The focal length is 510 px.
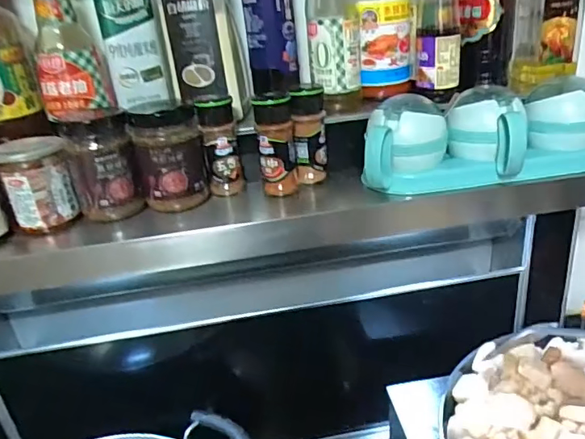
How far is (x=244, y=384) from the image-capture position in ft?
3.02

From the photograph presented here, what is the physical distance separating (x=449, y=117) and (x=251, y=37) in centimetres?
24.3

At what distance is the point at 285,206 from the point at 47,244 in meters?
0.25

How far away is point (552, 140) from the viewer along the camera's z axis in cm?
53.6

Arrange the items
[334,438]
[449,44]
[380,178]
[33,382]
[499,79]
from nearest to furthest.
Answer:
[380,178] < [449,44] < [499,79] < [33,382] < [334,438]

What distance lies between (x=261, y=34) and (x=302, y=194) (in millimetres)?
191

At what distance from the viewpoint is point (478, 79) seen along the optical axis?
0.63 m

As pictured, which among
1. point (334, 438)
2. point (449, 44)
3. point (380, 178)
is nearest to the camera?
point (380, 178)

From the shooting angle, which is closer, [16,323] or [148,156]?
[148,156]

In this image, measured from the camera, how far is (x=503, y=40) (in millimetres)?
609

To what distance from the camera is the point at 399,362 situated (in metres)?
0.92

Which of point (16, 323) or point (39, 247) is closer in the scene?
point (39, 247)

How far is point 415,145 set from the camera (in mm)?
529

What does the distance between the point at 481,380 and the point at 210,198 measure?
385mm

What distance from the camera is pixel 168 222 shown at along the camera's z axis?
0.58 m

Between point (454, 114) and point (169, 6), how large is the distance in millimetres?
323

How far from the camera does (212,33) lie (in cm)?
56.4

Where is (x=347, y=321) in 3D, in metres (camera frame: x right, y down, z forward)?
(0.097, 0.180, 0.901)

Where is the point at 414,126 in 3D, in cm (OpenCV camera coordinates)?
(12.6, -9.6, 52.3)

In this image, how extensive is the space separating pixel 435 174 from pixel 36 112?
1.484ft

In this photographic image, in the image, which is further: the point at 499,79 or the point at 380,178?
the point at 499,79

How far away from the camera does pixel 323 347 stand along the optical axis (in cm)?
90.8

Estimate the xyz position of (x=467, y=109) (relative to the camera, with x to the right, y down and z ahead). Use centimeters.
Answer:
(18.3, -11.5, 52.8)
